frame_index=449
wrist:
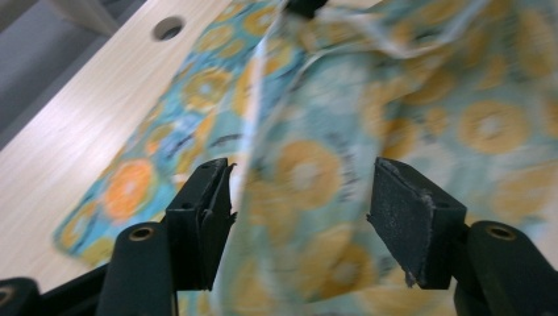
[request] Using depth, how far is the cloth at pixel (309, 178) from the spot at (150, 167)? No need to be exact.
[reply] approx 14 cm
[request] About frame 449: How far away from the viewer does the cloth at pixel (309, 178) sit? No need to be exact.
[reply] I'd estimate 19 cm.
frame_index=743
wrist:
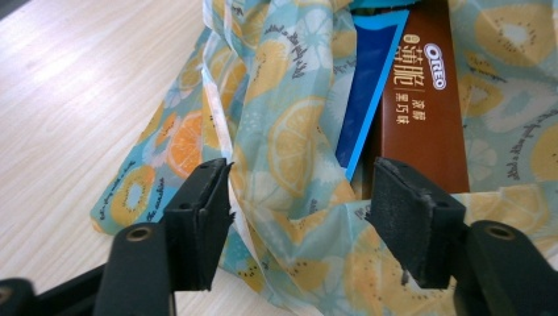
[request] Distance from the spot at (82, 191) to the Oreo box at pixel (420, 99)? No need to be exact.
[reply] Around 28 cm.
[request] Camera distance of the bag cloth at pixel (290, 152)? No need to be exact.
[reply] 14 cm.
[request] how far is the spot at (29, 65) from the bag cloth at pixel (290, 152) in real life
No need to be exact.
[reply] About 33 cm apart.
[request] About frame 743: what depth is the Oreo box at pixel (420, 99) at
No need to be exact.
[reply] Estimated at 20 cm.
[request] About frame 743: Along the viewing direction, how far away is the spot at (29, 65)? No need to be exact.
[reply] Roughly 30 cm from the viewpoint.
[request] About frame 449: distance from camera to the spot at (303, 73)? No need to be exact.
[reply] Roughly 22 cm.
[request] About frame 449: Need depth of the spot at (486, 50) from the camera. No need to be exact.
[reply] 23 cm.
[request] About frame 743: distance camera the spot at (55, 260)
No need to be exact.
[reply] Around 22 cm.
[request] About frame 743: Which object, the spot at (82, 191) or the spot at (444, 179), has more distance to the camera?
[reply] That's the spot at (82, 191).
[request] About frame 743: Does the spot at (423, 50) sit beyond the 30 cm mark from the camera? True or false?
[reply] False.
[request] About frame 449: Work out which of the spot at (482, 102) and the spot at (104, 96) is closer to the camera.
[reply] the spot at (482, 102)
